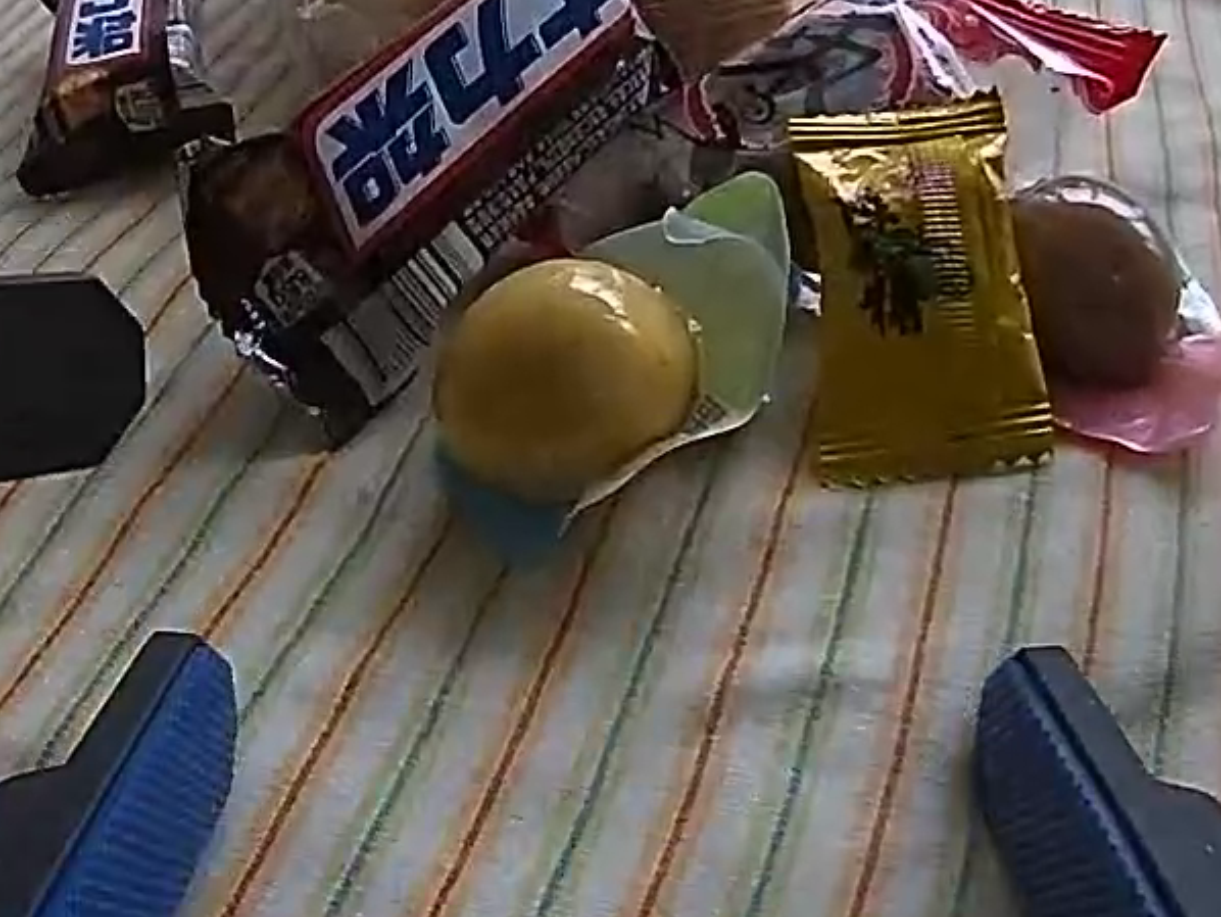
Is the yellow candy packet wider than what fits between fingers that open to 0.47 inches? yep
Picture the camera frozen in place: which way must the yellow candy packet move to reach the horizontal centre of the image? left
